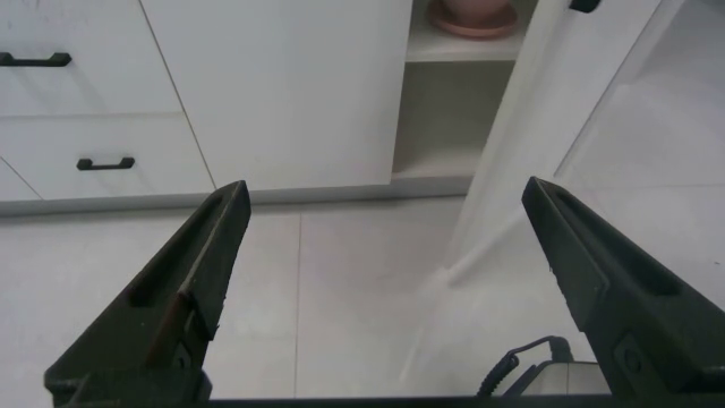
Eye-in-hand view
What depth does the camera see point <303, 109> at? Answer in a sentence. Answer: The distance from the camera to point <303, 109> is 0.682 m.
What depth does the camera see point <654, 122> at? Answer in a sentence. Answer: The distance from the camera to point <654, 122> is 1.313 m.
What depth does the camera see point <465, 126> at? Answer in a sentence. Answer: The distance from the camera to point <465, 126> is 0.961 m.
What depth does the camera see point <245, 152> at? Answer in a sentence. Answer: The distance from the camera to point <245, 152> is 0.746 m.
